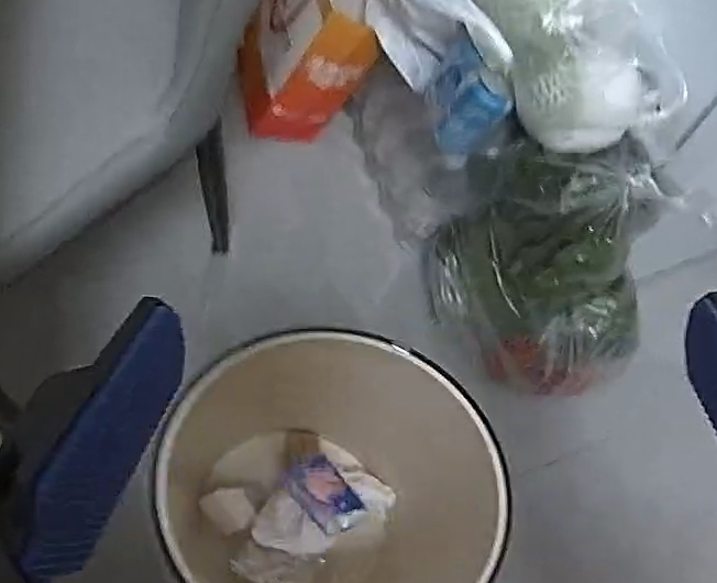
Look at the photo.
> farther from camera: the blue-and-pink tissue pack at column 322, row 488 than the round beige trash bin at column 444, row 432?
yes
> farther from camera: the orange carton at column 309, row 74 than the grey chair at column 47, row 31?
yes
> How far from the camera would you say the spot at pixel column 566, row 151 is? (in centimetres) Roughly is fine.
73 cm
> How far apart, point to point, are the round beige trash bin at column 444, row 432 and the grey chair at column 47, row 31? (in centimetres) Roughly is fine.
47 cm
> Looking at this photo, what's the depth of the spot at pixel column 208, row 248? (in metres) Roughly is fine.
0.95 m
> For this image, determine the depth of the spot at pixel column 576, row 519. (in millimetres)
905 mm
